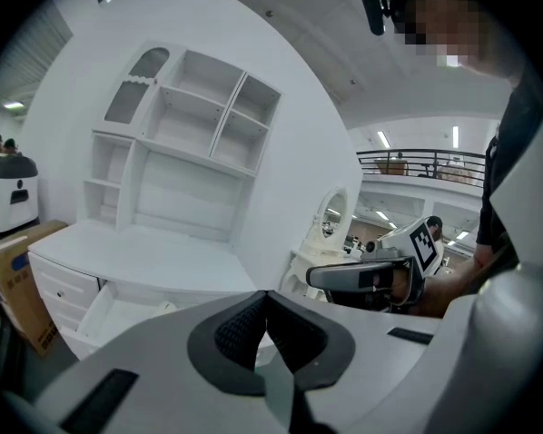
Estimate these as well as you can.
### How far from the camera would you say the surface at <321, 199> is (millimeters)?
1505 millimeters

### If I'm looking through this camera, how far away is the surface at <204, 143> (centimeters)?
83.1 centimeters

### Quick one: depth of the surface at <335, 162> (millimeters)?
1514 millimeters

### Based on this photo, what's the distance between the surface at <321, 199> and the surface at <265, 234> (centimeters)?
77.7 centimeters

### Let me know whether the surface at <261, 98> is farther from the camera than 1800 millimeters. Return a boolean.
false

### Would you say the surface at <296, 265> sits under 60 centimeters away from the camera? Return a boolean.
false

